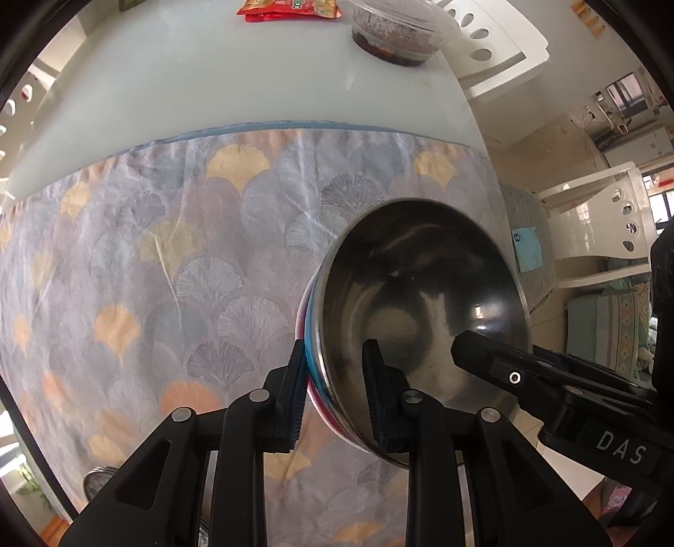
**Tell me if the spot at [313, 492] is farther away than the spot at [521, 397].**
Yes

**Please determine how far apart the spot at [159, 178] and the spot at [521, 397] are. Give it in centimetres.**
Around 28 centimetres, point to point.

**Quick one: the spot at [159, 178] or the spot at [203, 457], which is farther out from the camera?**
That's the spot at [159, 178].

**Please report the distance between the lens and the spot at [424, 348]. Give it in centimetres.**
Estimated at 14 centimetres.

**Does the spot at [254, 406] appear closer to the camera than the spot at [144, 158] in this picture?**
Yes

